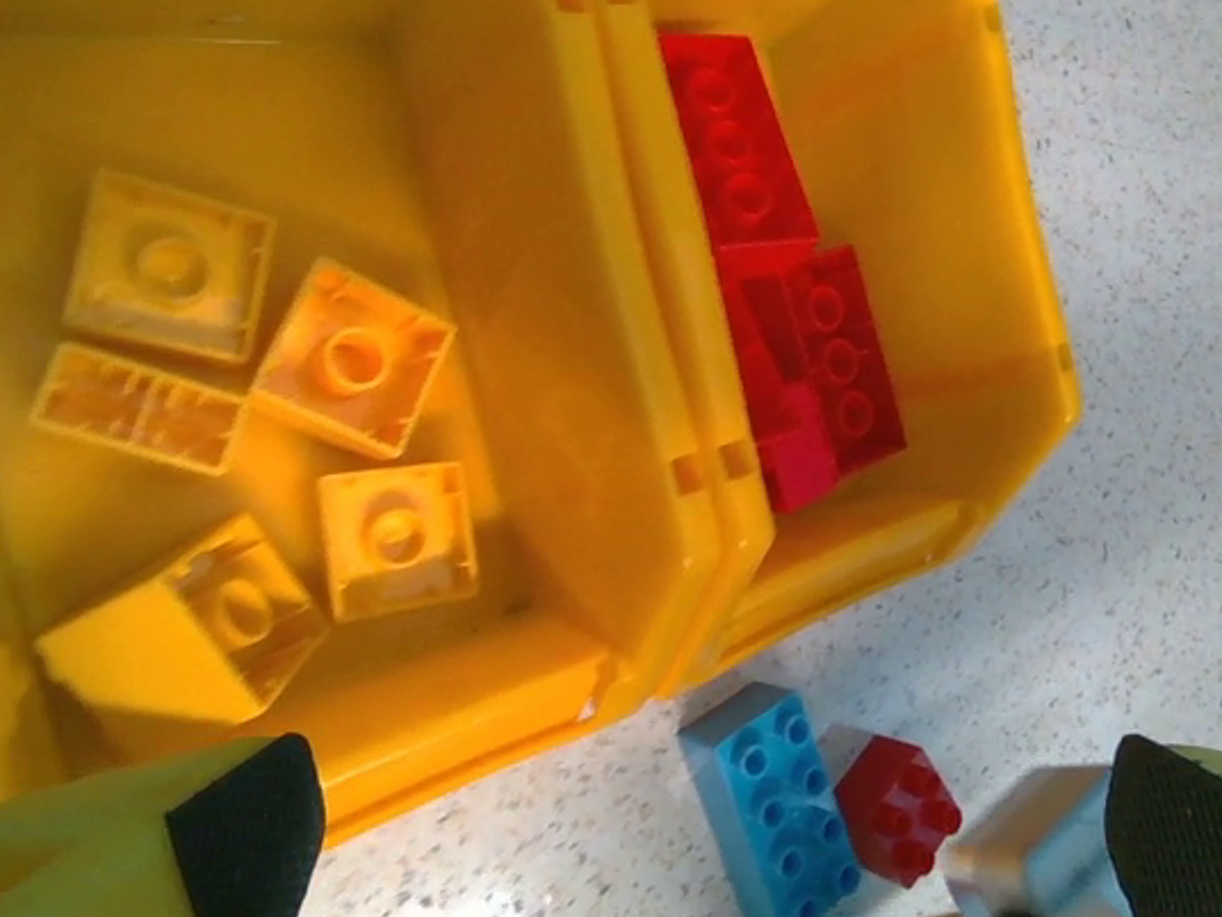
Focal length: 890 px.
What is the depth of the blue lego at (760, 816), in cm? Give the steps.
Physical span ≈ 3.5 cm
Edges: (715, 833), (831, 791)
Apparent span = √((831 - 715)² + (833 - 791)²) = 123 px
Distance = focal length · physical span / apparent span = 890 · 3.5 / 123 = 25.3 cm
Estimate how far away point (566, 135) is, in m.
0.157
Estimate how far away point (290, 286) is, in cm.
19.5
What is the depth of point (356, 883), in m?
0.201
